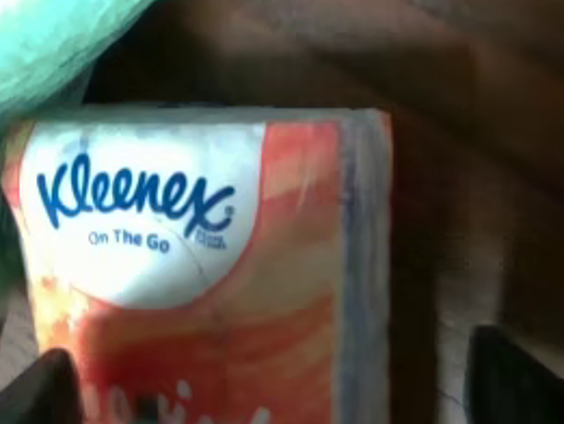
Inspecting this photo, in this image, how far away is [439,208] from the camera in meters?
0.108

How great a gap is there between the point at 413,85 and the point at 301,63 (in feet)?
0.060

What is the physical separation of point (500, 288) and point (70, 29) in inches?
2.83

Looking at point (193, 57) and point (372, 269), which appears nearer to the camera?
point (372, 269)

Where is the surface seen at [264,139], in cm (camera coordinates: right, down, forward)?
(-0.2, -0.9, 8.2)

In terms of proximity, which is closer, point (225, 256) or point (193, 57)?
point (225, 256)

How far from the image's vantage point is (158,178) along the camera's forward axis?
0.085 m

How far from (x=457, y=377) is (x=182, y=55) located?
0.068 meters

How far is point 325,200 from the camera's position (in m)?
0.083

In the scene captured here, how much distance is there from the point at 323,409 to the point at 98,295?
32 millimetres

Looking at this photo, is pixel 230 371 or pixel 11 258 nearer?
pixel 230 371

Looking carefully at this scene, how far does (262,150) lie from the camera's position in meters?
0.082

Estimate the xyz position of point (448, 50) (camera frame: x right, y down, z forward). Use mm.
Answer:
(25, -24, 103)

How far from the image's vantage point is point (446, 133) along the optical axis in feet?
0.346

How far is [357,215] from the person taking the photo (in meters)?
0.085

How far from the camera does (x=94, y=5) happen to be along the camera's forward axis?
0.247ft

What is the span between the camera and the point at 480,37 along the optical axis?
10.1 centimetres

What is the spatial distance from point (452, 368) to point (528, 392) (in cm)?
3.6

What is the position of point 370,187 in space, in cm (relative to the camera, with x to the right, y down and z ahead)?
(1.1, -0.3, 8.8)

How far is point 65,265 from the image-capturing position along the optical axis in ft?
0.295

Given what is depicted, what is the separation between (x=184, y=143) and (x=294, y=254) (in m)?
0.019
